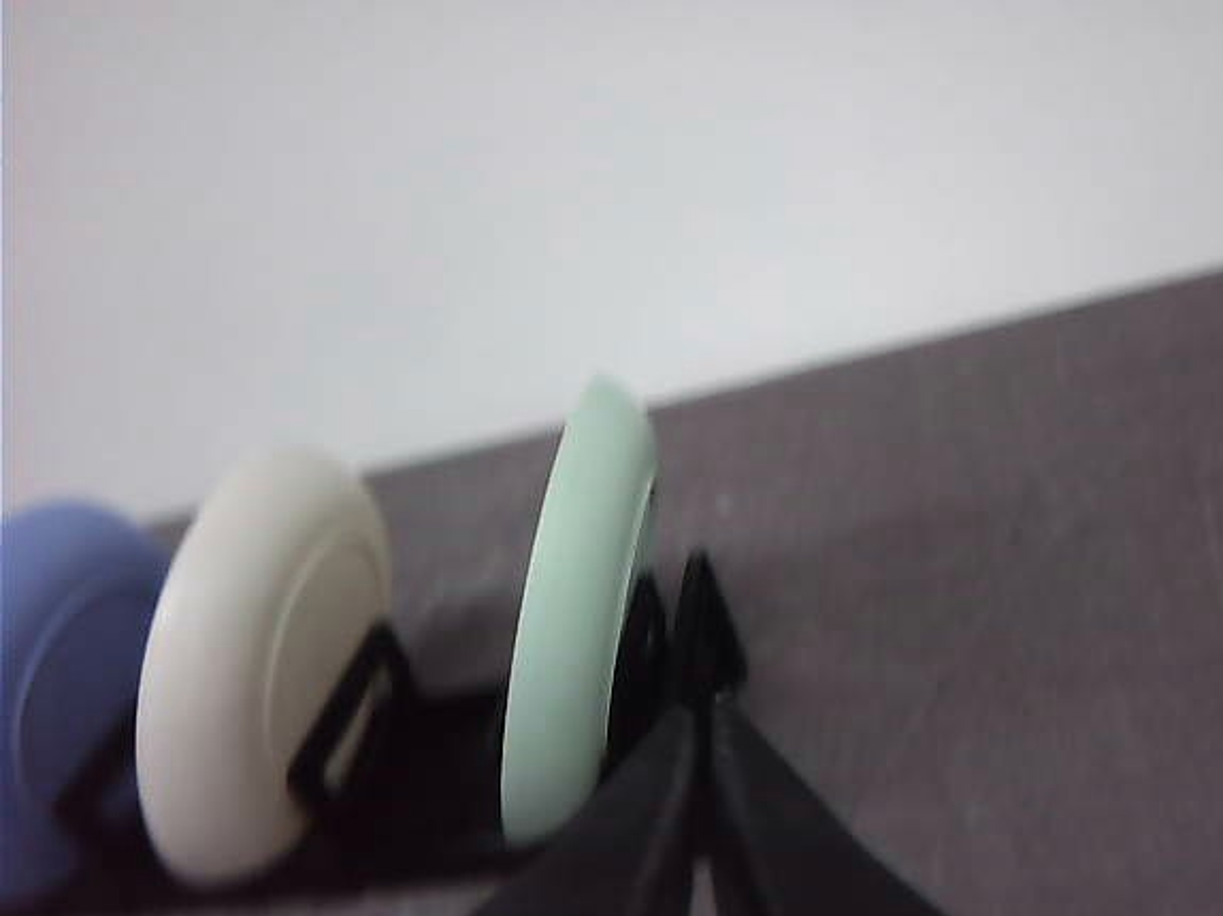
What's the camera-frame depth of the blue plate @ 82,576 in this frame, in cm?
43.9
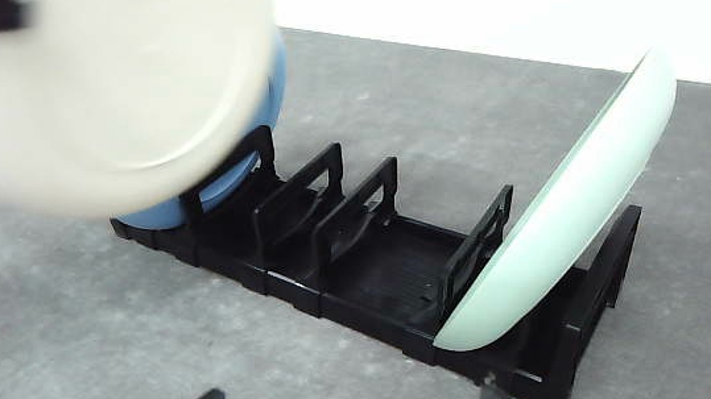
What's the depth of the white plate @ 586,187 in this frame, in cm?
24.7
